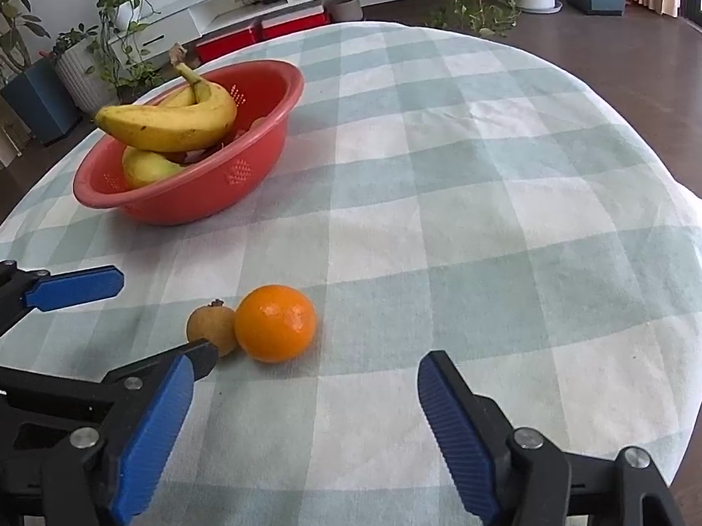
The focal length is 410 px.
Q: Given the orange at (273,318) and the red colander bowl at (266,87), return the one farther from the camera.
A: The red colander bowl
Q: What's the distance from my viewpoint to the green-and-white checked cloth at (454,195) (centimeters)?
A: 23 centimeters
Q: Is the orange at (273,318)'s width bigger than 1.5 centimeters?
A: Yes
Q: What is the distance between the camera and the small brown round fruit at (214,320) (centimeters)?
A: 19 centimeters
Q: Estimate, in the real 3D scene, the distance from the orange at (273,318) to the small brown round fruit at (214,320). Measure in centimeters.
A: 3 centimeters
